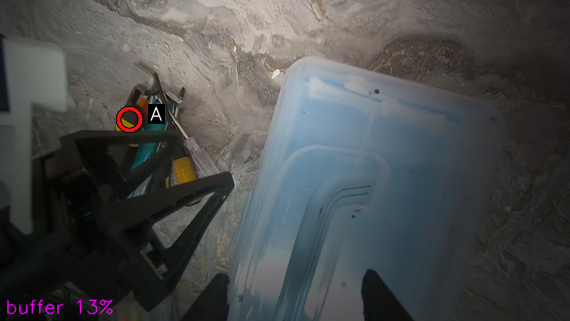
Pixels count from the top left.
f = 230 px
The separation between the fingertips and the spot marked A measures 28.7 centimetres.
